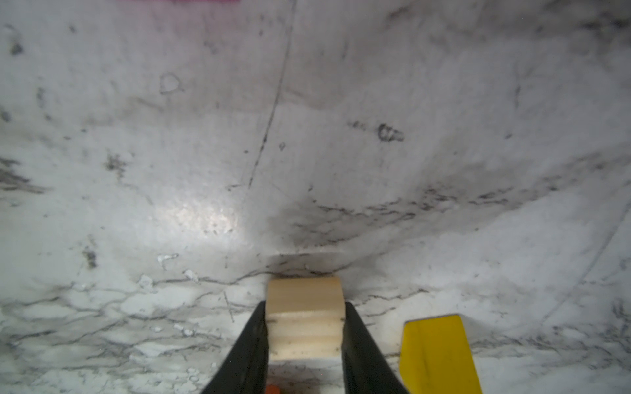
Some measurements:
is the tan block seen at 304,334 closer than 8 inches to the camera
yes
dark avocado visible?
no
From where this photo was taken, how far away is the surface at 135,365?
~5 inches
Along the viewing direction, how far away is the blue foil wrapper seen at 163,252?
can't see any blue foil wrapper
